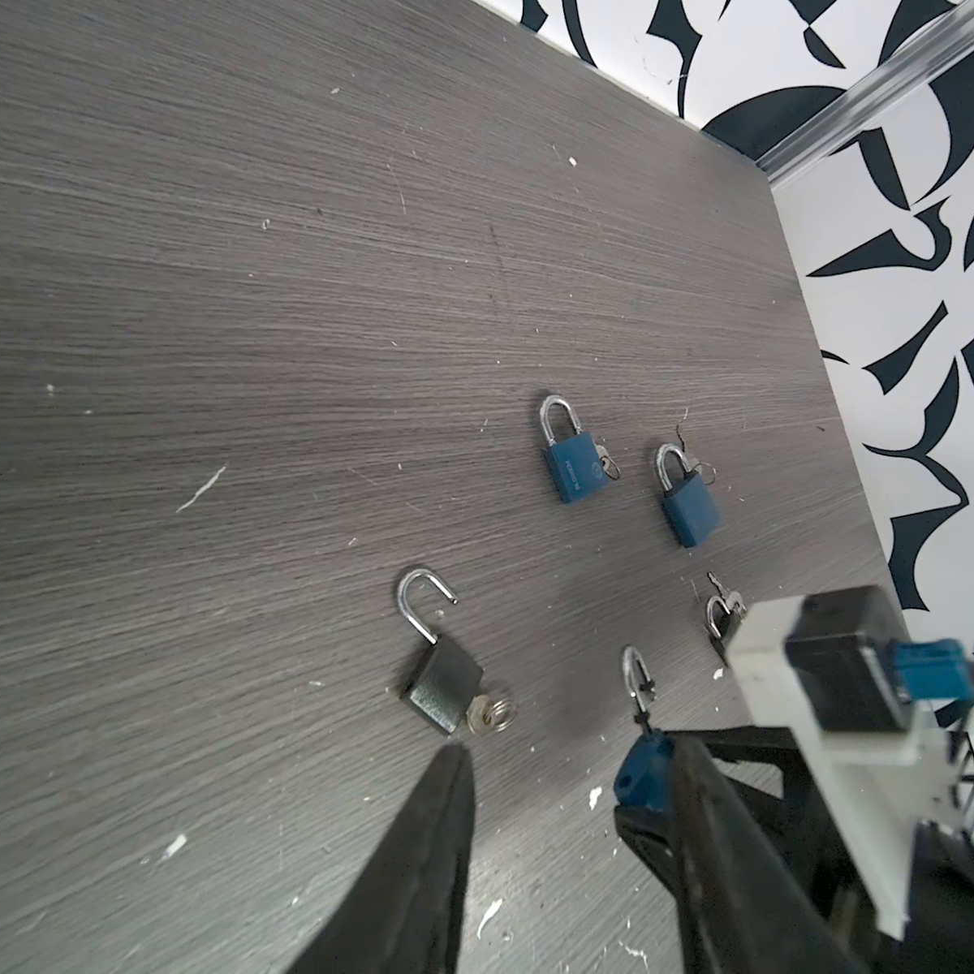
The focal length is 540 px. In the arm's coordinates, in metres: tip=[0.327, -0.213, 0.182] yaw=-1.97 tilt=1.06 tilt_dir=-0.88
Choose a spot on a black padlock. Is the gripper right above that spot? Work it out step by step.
Black padlock: at (441, 682)
Spot straight below the gripper: (285, 751)
Gap right in the image ≈ 0.059 m
Gap up in the image ≈ 0.026 m
Image right, in the arm's axes = (cos(yaw), sin(yaw)) = (cos(-1.97), sin(-1.97)) = (-0.389, -0.921)
Image up, in the arm's axes = (-sin(yaw), cos(yaw)) = (0.921, -0.389)
Move = gap right × image right + gap up × image up = 0.059 × (-0.389, -0.921) + 0.026 × (0.921, -0.389) = (0.001, -0.064) m
New position = tip + move = (0.327, -0.213) + (0.001, -0.064) = (0.328, -0.277) m
Length of the move = √(0.001² + (-0.064)²) = 0.064 m
Lined up (within 0.02 m)? 0.064 ≥ 0.02, so no
